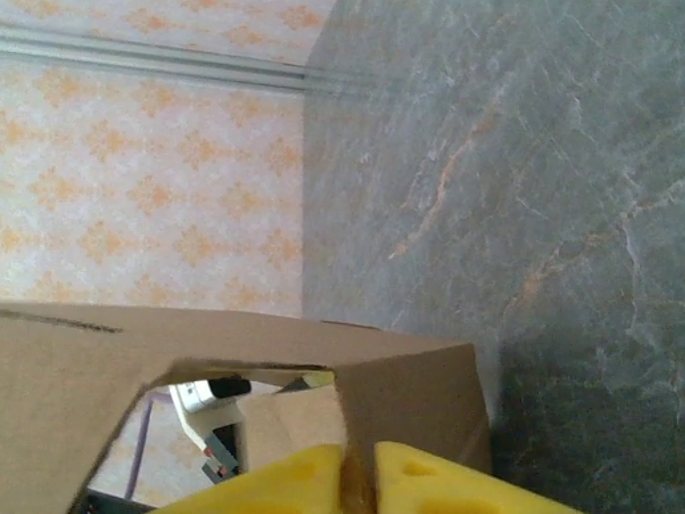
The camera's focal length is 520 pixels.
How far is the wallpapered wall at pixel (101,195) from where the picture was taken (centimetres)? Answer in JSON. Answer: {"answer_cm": 72.7}
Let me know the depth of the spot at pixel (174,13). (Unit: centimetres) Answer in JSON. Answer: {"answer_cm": 65.9}
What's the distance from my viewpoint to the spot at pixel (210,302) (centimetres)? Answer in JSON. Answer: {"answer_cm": 75.4}
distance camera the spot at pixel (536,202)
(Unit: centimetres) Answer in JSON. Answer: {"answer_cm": 24.0}
